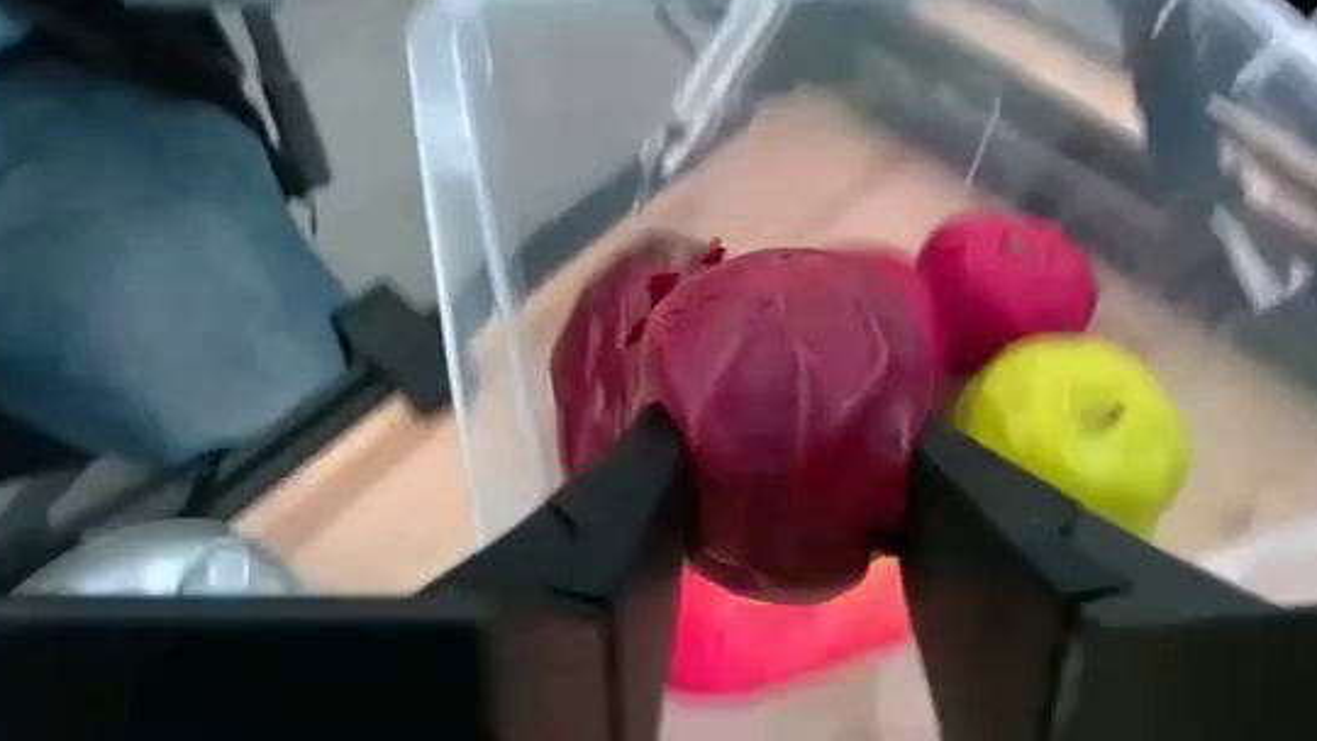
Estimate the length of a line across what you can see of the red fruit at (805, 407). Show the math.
True size ≈ 4.4 cm
Endpoints: (765, 252), (851, 584)
Size in pixels = √((851 − 765)² + (584 − 252)²) = 343 px
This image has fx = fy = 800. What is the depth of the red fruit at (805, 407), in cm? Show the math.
Distance from the camera = focal length × true size ÷ size in pixels = 800 × 4.4 ÷ 343 = 10.3 cm
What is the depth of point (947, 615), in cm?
8.2
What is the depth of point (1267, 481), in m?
0.321
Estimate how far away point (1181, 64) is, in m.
0.277
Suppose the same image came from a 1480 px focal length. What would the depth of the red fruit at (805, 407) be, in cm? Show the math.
Distance from the camera = focal length × true size ÷ size in pixels = 1480 × 4.4 ÷ 343 = 19.0 cm
